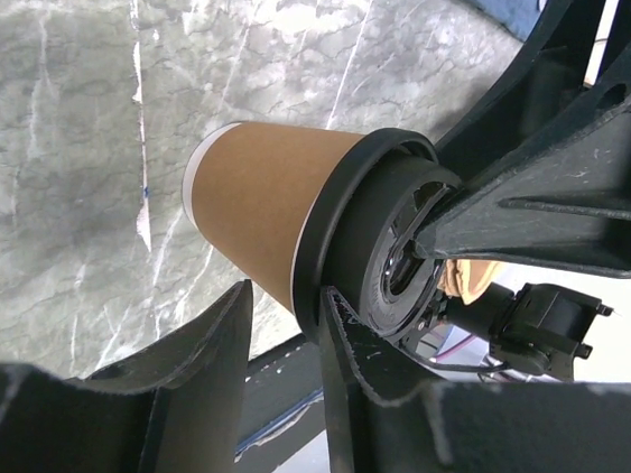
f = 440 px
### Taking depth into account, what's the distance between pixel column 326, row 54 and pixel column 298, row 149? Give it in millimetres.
About 102 mm

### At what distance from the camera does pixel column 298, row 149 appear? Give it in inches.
About 6.6 in

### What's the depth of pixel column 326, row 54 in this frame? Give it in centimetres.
About 24.4 cm

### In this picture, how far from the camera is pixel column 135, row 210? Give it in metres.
About 0.191 m

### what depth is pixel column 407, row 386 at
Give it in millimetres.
About 69 mm

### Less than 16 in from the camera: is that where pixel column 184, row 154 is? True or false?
True

